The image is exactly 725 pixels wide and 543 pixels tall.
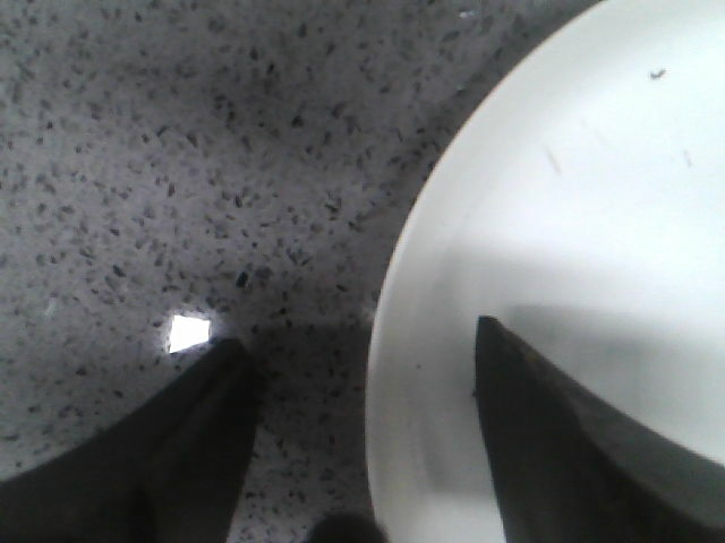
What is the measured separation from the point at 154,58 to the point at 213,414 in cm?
7.8

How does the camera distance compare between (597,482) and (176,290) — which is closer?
(597,482)

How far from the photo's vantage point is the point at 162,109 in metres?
0.12

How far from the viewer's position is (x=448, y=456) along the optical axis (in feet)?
0.42

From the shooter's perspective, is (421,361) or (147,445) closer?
(147,445)

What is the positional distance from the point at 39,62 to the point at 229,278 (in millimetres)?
62

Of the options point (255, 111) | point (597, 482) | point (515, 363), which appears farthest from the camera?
point (255, 111)

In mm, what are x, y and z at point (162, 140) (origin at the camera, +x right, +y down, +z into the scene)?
(-44, -23, 123)

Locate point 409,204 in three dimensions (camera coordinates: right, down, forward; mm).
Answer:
(10, -10, 126)

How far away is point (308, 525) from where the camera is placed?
0.13 m

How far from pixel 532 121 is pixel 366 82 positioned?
37 millimetres

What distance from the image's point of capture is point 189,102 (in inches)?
4.86

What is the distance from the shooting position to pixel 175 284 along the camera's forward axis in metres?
0.12

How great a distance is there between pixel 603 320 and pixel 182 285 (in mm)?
95

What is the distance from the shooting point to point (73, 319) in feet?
0.41

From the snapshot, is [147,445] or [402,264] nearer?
[147,445]

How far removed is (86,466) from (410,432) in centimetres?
7.2

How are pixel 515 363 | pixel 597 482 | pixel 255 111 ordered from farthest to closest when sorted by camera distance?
1. pixel 255 111
2. pixel 515 363
3. pixel 597 482

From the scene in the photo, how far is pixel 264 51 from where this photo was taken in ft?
0.41

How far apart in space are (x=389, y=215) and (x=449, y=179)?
0.063ft

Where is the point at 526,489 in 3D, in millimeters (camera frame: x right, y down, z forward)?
(27, 41, 93)

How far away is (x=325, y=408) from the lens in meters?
0.13

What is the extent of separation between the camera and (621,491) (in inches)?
2.64
